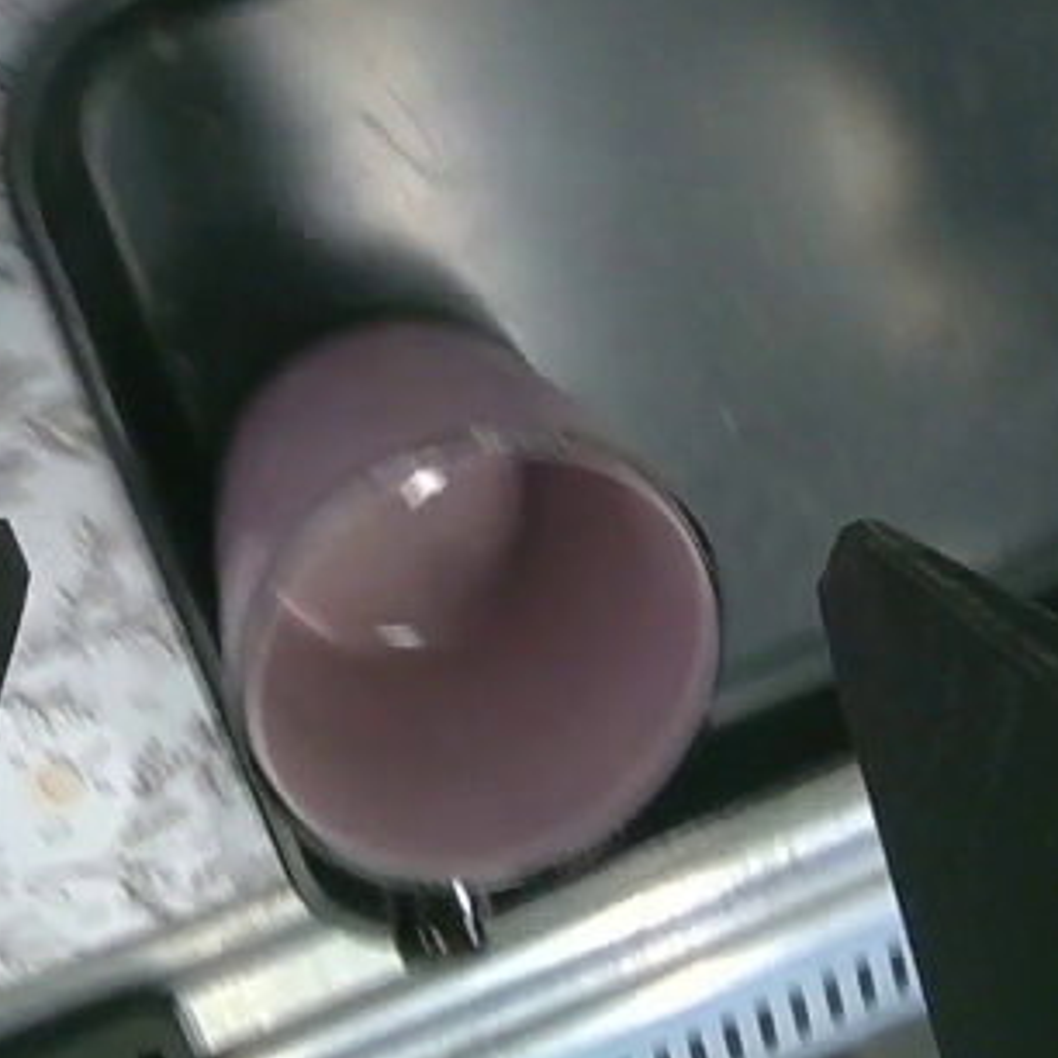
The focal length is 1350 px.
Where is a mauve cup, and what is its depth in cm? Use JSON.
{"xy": [468, 610], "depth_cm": 31.9}
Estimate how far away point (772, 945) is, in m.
0.385
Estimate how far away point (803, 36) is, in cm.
30.5
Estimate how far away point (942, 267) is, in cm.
33.2
